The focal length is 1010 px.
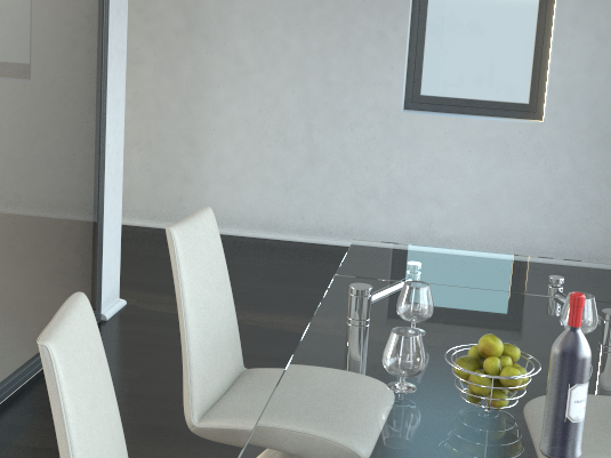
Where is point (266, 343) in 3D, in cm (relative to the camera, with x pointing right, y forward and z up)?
(-18, 471, -53)

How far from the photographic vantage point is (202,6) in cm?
646

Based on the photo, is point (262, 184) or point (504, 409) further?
point (262, 184)

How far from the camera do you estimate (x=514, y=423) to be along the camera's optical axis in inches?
83.6

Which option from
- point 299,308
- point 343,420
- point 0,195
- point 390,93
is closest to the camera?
point 343,420

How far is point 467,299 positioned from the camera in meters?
2.98

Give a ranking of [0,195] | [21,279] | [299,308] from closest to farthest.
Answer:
[0,195]
[21,279]
[299,308]

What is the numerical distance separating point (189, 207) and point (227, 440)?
4161mm

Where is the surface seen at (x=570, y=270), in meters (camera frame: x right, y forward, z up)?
(0.89, 3.40, -0.14)

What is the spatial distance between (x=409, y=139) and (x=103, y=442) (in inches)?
185

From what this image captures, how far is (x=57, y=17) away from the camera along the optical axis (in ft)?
13.2

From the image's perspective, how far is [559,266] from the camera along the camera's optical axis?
343cm

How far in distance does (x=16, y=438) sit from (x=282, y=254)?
114 inches

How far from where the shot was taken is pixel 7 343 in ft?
12.8

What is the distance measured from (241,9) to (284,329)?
2.43 meters

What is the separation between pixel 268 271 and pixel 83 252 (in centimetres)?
154

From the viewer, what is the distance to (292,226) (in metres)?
6.68

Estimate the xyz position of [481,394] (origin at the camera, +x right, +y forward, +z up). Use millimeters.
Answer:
(368, 2121, -345)

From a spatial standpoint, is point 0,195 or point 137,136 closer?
point 0,195

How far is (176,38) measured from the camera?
654 cm

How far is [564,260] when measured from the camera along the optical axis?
11.5 feet

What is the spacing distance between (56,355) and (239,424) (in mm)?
959

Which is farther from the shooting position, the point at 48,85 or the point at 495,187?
the point at 495,187
